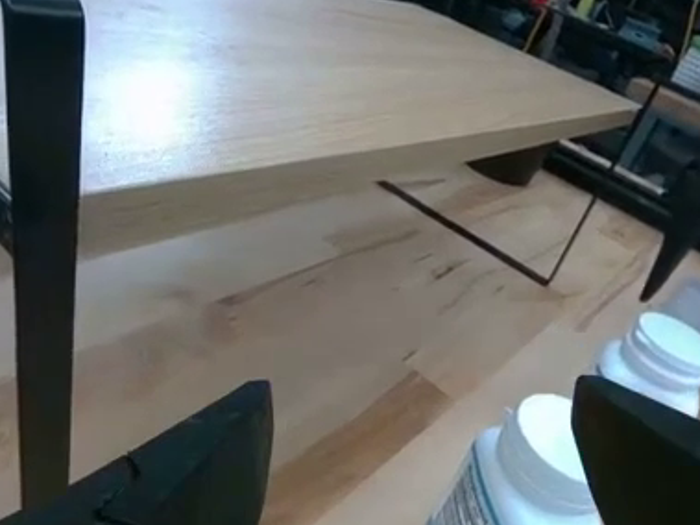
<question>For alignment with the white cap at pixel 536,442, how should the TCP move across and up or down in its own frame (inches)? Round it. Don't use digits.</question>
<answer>Two inches to the right, two inches down</answer>
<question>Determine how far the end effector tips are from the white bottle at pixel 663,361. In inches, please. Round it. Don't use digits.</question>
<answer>Eight inches</answer>
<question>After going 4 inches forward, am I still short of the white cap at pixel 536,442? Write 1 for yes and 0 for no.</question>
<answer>0</answer>
